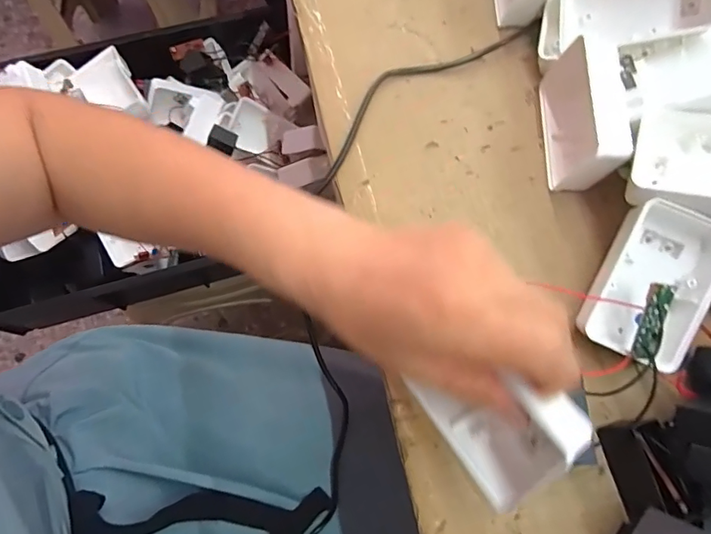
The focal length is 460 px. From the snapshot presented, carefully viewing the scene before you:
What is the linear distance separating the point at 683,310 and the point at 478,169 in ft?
0.501

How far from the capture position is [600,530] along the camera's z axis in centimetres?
26.1

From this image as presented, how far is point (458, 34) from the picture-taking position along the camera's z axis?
1.177 ft

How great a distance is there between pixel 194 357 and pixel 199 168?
0.257 meters

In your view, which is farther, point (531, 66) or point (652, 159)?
point (531, 66)

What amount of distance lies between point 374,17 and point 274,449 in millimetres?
401

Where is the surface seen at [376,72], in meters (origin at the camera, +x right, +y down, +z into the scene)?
(0.015, -0.146, 0.345)

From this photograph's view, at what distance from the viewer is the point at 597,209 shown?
32.0 cm

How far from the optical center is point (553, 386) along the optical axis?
0.604 feet

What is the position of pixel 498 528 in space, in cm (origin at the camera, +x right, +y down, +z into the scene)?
(8.1, 14.8, 26.0)

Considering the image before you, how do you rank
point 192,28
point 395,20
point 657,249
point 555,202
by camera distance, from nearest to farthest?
point 657,249 → point 555,202 → point 395,20 → point 192,28

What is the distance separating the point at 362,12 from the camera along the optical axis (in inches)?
14.26

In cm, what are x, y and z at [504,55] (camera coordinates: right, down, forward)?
(11.5, -16.3, 35.4)

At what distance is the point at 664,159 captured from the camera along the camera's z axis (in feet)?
0.960

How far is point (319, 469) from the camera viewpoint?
46.4 cm

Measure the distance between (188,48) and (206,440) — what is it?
1.686 feet

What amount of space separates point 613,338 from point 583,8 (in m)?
0.235

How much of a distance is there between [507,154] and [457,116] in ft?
0.151

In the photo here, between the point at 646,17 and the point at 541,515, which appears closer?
the point at 541,515

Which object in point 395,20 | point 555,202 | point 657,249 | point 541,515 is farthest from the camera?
point 395,20

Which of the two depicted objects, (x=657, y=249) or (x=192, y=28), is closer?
(x=657, y=249)

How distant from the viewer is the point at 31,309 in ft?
1.654

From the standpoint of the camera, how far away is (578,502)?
265 millimetres
